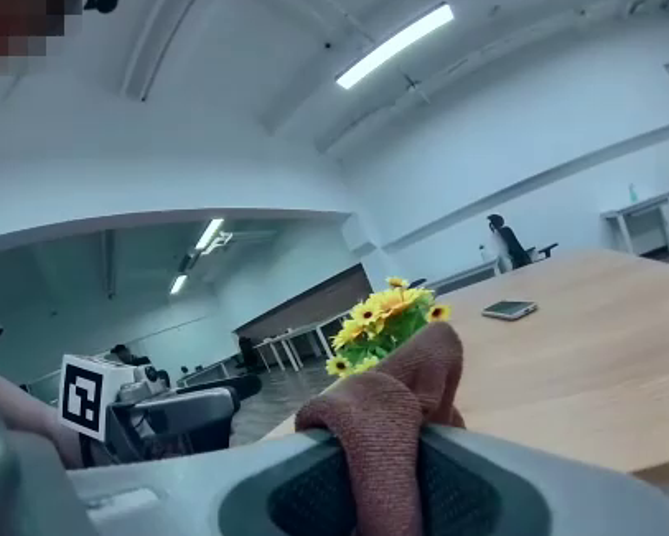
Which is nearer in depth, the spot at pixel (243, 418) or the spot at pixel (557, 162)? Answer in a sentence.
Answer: The spot at pixel (557, 162) sits closer.
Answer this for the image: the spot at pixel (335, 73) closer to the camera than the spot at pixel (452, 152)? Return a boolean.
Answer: True
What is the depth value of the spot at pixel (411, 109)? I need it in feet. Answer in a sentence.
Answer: The depth is 10.2 ft.
